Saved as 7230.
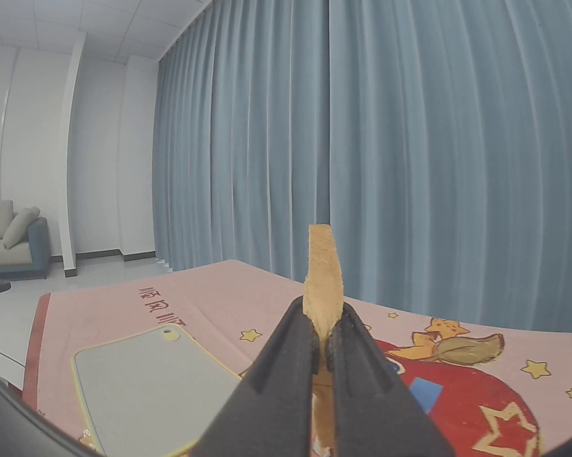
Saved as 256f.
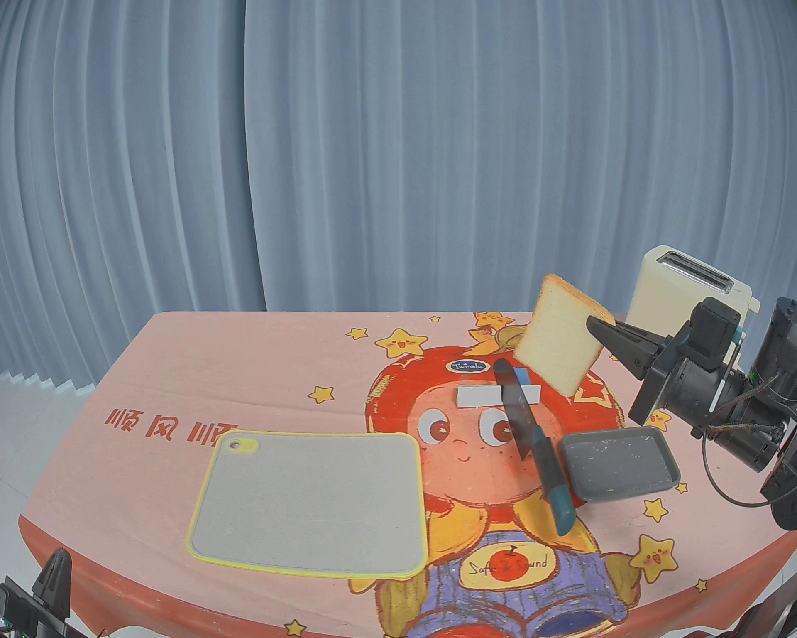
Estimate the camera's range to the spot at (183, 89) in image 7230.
2.299 m
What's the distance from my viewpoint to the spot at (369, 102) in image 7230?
0.885 m
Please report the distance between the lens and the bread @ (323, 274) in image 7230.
0.097 m
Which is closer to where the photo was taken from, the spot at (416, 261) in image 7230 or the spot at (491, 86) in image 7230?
The spot at (491, 86) in image 7230
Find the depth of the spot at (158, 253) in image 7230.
3.298 m
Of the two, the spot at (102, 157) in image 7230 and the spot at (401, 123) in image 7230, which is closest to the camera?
The spot at (401, 123) in image 7230
